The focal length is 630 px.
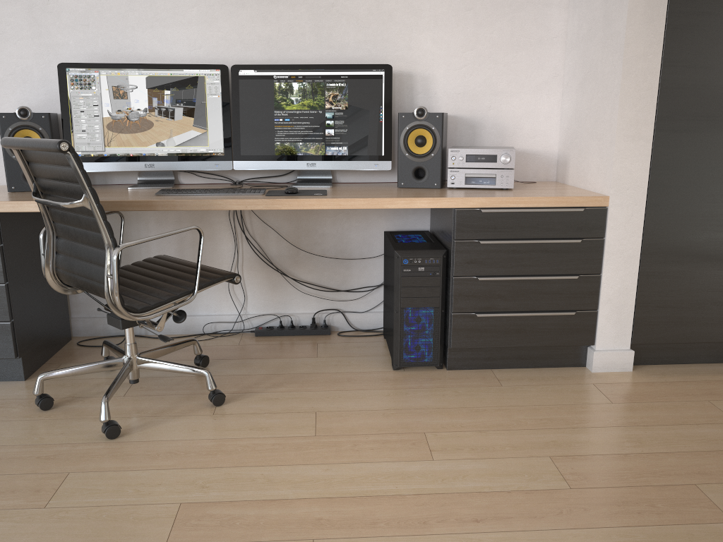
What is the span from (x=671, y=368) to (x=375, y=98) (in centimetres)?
175

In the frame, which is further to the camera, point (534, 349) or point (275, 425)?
point (534, 349)

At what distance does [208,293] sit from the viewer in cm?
311

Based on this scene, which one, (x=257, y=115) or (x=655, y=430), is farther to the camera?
(x=257, y=115)

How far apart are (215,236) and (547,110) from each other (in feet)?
5.61

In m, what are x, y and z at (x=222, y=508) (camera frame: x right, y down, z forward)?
(-0.39, 0.66, 1.74)

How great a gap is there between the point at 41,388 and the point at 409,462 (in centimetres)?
138

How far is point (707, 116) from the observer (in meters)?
2.45

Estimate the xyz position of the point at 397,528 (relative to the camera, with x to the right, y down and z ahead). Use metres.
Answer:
(0.10, 0.68, 1.66)

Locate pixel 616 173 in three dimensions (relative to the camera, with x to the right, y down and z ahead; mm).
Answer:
(1008, -387, 2480)

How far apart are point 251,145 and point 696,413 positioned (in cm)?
210

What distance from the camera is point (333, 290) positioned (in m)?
3.15

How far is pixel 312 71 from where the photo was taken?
277cm

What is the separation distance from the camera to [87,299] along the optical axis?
121 inches

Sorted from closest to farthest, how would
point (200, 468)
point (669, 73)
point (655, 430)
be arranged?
point (200, 468)
point (655, 430)
point (669, 73)

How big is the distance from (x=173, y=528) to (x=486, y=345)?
1455mm

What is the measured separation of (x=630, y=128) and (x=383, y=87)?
1.04 meters

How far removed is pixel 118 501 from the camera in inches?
69.9

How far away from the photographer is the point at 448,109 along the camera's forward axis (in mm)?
2969

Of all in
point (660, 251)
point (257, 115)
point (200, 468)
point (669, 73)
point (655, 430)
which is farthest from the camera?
point (257, 115)

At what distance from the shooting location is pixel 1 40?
2.78 m

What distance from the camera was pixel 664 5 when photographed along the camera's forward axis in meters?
2.34

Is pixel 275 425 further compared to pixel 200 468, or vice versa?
pixel 275 425
